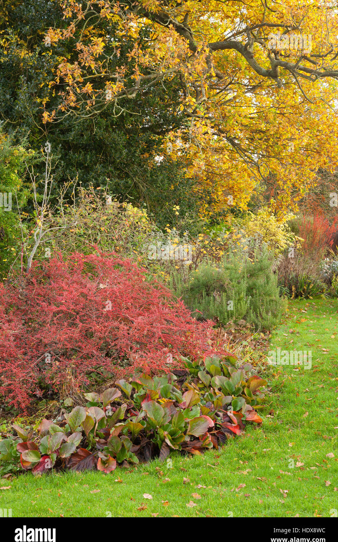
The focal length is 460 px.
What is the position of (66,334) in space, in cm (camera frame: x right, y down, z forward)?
(-93, 57, 416)

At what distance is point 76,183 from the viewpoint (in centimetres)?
880

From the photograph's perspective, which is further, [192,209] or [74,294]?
[192,209]

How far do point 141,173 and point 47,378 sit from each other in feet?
20.8

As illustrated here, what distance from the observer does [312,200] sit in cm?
1956

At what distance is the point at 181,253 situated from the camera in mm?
8664

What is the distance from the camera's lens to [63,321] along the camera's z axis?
4407 mm

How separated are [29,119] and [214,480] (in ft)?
23.9

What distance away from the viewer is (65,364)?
4071 mm

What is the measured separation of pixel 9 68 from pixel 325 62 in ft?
23.2

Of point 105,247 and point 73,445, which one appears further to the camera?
point 105,247

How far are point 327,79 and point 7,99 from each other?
7.59 m

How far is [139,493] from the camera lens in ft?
9.92

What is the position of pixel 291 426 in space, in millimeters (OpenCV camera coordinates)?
(1108, 1410, 4151)

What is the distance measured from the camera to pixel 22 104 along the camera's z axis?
8325mm

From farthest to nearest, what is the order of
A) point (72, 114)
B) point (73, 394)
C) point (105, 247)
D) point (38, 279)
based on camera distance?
point (72, 114) > point (105, 247) > point (38, 279) > point (73, 394)

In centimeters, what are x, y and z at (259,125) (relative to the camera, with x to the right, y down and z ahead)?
(222, -360, 1132)

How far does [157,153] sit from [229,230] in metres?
3.36

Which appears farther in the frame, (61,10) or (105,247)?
(61,10)

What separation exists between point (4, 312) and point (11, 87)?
5.84 meters

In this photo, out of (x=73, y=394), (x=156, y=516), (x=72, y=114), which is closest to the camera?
(x=156, y=516)

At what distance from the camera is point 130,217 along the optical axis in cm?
700

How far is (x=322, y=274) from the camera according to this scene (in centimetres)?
1046
